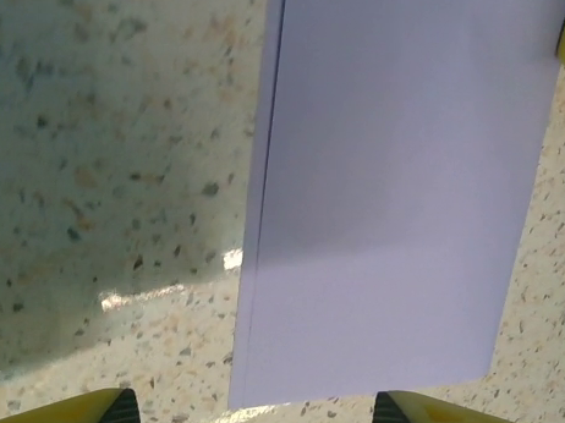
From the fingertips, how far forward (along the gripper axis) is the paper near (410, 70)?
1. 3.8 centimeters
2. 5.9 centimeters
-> 2. 5.9 centimeters
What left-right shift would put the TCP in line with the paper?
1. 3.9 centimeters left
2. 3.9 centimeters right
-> 2. 3.9 centimeters right
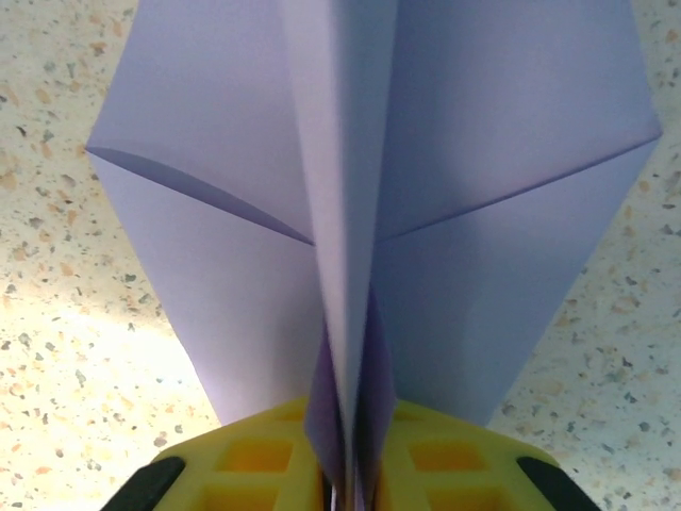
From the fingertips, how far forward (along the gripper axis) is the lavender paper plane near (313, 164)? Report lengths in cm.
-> 1.6 centimeters
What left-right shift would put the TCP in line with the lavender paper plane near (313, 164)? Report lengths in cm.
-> 0.7 centimeters left
